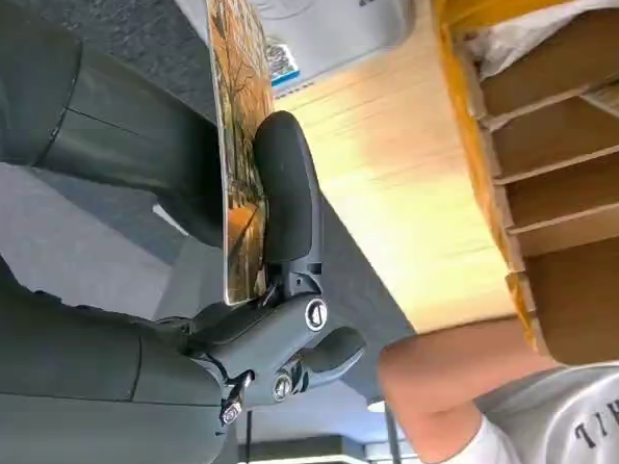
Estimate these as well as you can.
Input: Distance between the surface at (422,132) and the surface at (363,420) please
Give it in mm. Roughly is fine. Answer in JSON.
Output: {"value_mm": 4884}
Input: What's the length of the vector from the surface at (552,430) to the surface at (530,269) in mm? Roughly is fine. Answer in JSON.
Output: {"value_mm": 541}
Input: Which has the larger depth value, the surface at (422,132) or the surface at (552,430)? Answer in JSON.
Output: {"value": "surface at (552,430)"}
